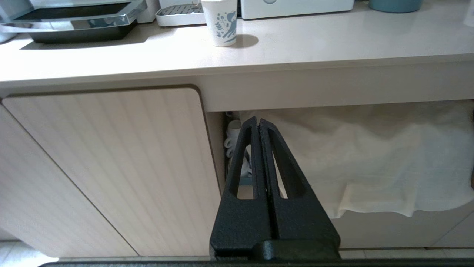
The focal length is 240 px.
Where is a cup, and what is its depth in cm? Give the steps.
Pixel: (226, 33)
Edge pixels: (206, 23), (236, 23)
Size in the image = 236 - 206 = 30 px
Physical size ≈ 5.8 cm
Distance = focal length * physical size / size in the image = 240 * 5.8 / 30 = 46.4 cm
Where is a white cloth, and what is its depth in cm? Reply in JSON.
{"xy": [384, 155], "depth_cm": 71.2}
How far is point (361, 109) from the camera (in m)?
0.749
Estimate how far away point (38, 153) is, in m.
0.590
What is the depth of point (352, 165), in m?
0.745
